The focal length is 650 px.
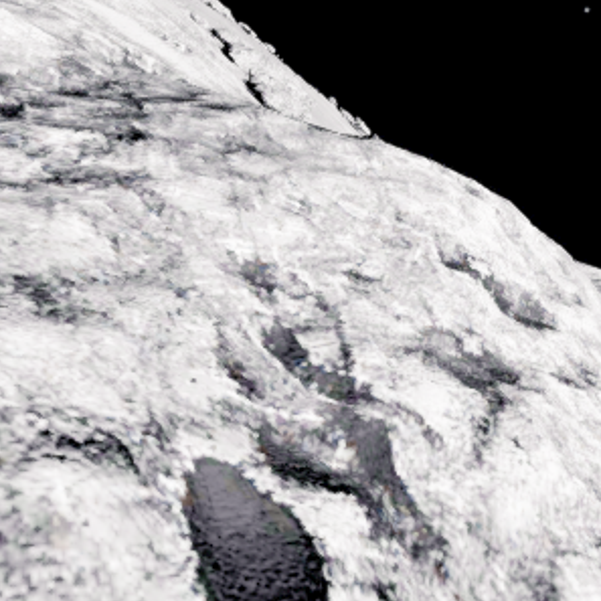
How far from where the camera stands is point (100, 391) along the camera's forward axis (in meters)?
3.22

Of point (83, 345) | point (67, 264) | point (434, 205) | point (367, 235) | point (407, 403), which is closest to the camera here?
point (83, 345)

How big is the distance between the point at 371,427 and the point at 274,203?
2.03 m

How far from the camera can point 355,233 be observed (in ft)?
17.8

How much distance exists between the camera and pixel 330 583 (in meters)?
3.12

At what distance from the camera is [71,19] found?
8.96m

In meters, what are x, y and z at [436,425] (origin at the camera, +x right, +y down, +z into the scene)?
(0.88, 0.76, 4.27)

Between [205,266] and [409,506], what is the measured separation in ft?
6.41

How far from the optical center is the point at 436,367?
15.3 ft

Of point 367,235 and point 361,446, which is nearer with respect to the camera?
point 361,446

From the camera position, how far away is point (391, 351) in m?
4.61

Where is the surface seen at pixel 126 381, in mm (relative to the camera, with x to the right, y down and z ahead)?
(-814, 352, 3365)

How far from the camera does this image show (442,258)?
562 centimetres

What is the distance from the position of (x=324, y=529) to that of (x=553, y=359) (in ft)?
10.0

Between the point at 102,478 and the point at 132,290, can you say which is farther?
the point at 132,290

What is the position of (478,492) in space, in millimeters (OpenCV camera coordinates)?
(1082, 1110, 4053)

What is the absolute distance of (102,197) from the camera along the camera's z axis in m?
4.49

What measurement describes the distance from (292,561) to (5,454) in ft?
4.13

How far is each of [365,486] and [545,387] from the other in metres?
2.05

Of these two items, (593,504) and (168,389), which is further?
(593,504)

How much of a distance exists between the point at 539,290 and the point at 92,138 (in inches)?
170

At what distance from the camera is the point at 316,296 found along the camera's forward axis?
4802 millimetres

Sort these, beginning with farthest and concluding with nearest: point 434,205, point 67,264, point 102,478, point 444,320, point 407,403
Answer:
point 434,205 → point 444,320 → point 407,403 → point 67,264 → point 102,478
